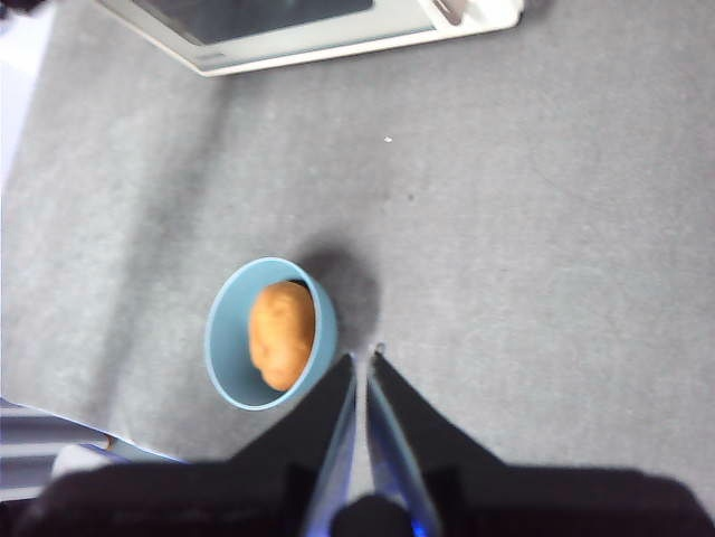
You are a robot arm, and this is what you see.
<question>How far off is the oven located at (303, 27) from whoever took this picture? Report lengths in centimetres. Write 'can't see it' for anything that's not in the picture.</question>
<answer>44.6 centimeters</answer>
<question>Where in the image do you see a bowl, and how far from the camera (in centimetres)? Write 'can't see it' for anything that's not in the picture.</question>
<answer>(229, 337), 44.2 centimeters</answer>
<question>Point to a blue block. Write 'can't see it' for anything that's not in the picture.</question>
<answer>can't see it</answer>
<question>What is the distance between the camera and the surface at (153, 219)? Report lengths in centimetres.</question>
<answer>60.4 centimeters</answer>
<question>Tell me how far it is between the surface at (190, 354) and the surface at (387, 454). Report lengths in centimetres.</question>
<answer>46.5 centimeters</answer>
